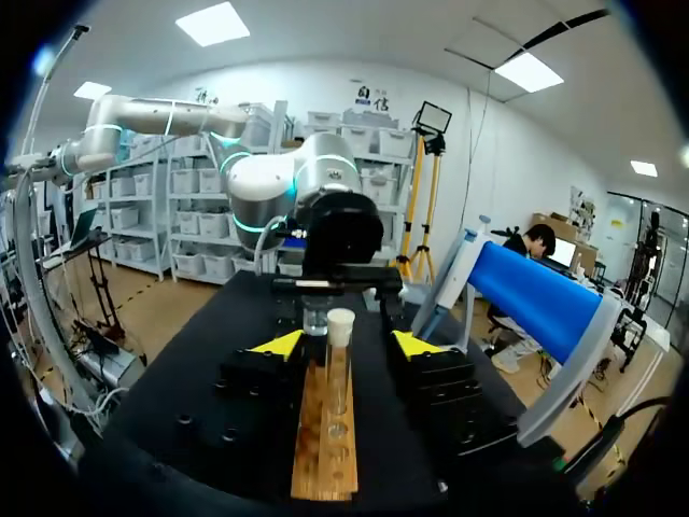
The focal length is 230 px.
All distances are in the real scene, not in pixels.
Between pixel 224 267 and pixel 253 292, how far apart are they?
5.327ft

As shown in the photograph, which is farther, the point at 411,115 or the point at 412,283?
the point at 411,115

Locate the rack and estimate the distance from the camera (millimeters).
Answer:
[326, 436], 171 millimeters

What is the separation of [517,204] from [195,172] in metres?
3.803

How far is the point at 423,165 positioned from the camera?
7.288 feet

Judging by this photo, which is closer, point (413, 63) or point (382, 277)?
point (382, 277)

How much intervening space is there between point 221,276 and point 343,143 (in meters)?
2.102

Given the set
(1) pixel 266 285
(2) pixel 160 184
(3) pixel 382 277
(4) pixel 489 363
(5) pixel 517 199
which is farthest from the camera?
(5) pixel 517 199

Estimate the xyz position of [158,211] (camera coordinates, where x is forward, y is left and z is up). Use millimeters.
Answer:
(2068, 2376, 497)

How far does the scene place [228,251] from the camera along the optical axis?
7.136ft

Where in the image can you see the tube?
[337, 371]

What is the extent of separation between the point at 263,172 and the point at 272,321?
0.346 meters

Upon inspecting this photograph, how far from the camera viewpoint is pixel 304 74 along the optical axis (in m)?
1.929

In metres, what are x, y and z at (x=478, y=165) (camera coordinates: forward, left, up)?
(2.274, -1.556, 1.035)

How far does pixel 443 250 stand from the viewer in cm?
252.6

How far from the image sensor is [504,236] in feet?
6.356

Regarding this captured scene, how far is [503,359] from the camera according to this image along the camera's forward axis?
1.265 meters

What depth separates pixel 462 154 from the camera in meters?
2.227

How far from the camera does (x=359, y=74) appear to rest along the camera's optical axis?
1.952m
